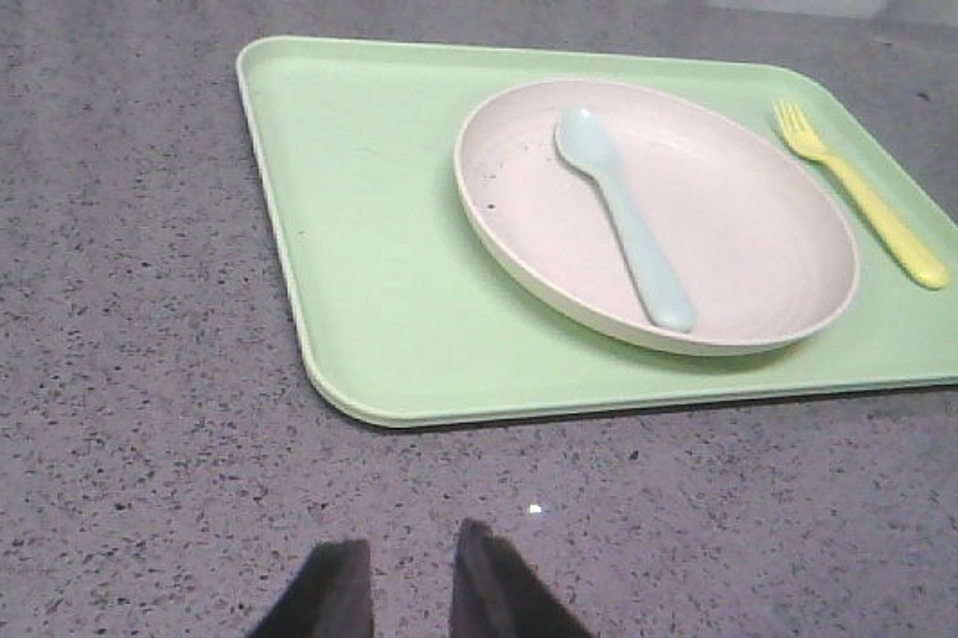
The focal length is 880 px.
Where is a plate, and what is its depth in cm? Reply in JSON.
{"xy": [734, 216], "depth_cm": 45.7}
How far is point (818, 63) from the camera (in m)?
0.616
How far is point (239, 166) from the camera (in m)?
0.419
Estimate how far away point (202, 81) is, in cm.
45.9
